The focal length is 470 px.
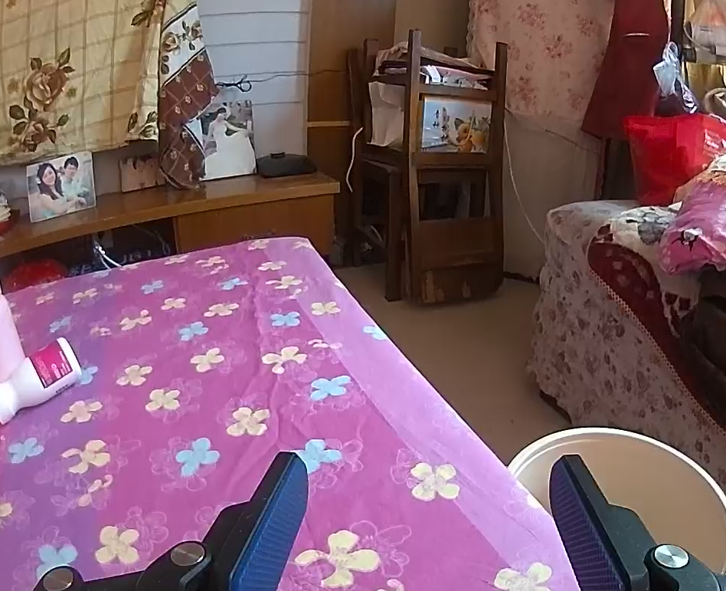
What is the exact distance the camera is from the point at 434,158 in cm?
147.0

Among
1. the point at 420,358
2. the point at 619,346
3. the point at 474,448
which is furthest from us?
the point at 420,358

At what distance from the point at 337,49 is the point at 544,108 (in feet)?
2.653

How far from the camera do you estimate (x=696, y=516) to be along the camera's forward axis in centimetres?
38.4

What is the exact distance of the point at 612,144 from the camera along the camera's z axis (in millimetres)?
1451

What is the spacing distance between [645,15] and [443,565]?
5.156 feet

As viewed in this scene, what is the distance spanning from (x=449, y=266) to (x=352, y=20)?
3.430 feet

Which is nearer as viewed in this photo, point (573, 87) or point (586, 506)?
point (586, 506)

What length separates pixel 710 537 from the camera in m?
0.347

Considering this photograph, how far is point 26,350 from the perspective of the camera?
0.496 meters

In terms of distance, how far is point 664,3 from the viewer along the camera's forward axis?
1.048 metres

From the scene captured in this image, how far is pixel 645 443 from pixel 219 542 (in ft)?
1.717

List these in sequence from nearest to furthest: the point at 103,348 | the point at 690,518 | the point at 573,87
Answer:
the point at 690,518 < the point at 103,348 < the point at 573,87

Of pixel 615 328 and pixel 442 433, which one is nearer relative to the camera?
pixel 442 433

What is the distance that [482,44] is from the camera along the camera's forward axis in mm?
1547

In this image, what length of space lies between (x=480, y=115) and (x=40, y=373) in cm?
147.4

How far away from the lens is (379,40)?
167.6 cm

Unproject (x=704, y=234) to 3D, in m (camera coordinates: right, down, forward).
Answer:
(0.489, -0.104, 0.554)

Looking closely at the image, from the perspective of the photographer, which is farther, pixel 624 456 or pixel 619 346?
pixel 619 346

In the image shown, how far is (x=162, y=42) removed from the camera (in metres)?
1.237

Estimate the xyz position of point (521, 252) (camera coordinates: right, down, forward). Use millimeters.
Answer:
(593, -171, 1717)

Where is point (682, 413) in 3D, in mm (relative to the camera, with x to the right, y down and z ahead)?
(530, 187, 638)

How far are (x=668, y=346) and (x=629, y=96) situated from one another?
0.928 meters
